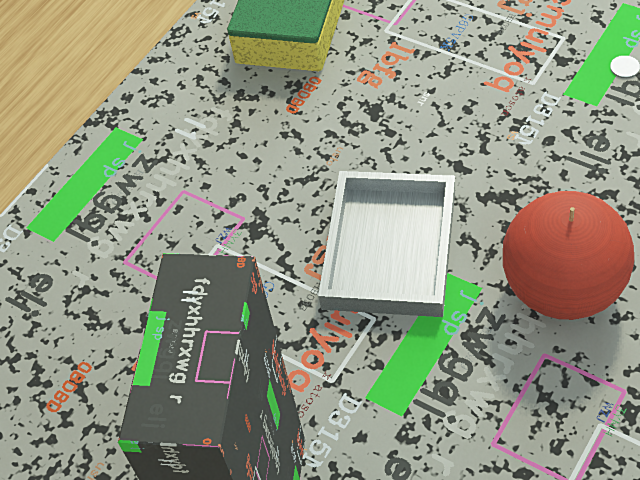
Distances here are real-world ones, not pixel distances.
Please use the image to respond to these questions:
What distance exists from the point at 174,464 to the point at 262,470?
77 mm

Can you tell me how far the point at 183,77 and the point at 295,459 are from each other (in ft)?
1.098

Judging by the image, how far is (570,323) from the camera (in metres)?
0.701

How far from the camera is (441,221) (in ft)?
2.466

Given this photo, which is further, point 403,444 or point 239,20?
point 239,20

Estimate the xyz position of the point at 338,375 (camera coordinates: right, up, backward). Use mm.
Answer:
(11, -81, -697)

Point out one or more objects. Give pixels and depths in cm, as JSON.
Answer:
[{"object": "box", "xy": [211, 379], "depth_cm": 48.7}, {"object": "tray", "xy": [388, 244], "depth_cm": 74.6}]

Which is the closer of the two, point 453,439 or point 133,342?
point 453,439

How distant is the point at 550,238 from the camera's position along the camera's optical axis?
0.656 m

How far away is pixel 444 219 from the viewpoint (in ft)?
2.415

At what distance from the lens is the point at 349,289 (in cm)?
72.9

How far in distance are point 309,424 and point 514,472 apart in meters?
0.121

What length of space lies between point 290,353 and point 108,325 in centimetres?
12.0

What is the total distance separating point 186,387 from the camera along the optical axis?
486 millimetres

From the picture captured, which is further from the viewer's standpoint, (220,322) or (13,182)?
(13,182)

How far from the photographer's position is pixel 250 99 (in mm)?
837

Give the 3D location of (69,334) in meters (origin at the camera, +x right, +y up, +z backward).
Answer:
(-0.159, -0.060, -0.736)

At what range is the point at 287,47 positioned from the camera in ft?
2.724
